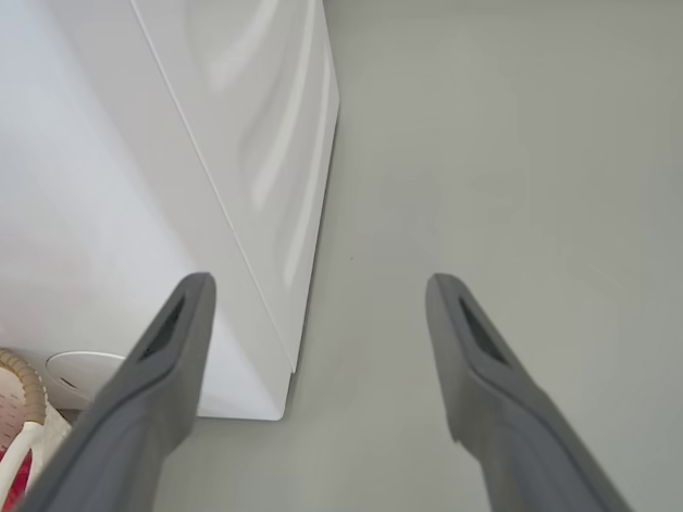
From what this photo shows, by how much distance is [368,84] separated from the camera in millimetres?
678

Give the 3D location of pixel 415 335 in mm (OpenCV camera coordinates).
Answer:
(61, 64, 455)

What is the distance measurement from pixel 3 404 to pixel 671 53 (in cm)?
74.9

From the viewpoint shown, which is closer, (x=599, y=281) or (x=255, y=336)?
(x=255, y=336)

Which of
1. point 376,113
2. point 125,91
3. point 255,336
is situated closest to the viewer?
point 125,91

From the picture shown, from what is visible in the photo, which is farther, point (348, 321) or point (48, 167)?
point (348, 321)

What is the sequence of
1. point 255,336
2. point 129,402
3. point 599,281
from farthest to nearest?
1. point 599,281
2. point 255,336
3. point 129,402

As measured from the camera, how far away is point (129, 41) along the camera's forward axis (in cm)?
19.3

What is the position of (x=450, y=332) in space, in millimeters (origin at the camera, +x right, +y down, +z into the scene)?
(18, 12, 92)

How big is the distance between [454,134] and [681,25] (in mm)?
324

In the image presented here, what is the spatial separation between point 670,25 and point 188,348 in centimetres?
76.4

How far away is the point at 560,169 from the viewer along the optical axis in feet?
1.766

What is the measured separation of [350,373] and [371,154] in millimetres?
259

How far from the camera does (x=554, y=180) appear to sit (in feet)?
1.742

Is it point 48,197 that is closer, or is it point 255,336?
point 48,197

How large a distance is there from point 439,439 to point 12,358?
0.295m

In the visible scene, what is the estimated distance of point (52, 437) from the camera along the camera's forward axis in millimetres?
316

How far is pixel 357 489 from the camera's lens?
39.0 cm

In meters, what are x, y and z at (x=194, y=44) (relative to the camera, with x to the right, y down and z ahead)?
(-0.070, -0.102, 0.245)

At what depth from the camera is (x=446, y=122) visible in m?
0.608

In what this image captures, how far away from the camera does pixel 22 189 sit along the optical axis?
215 millimetres

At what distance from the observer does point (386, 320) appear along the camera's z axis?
46.9 centimetres

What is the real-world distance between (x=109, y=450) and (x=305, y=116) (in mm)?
426
